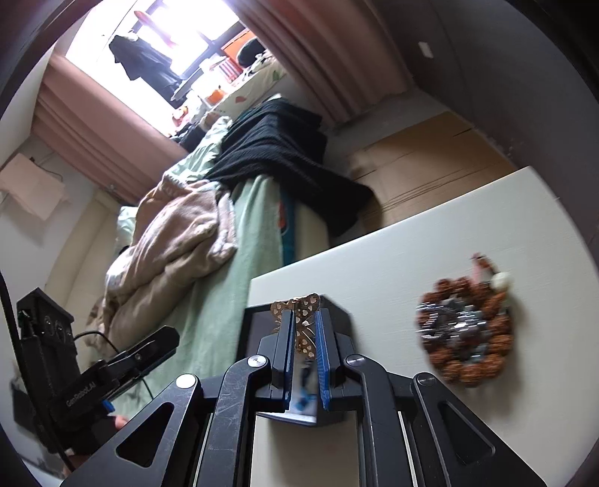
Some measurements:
Measured in 3D, the distance from pixel (203, 85) to pixel (428, 115) is 171.6 centimeters.
Measured from the camera, the farther of pixel (428, 115) and pixel (304, 439) is pixel (428, 115).
Between pixel (229, 85) and pixel (243, 291), the object deeper in the scene is pixel (229, 85).
Checking pixel (323, 75) against pixel (373, 398), the one with less depth is pixel (373, 398).
Pixel (203, 85) is at a depth of 140.1 centimeters.
The distance from pixel (243, 291) to pixel (304, 439) is 25.4 centimeters.
Pixel (229, 85) and pixel (373, 398) sit about 234.2 centimeters from each other.
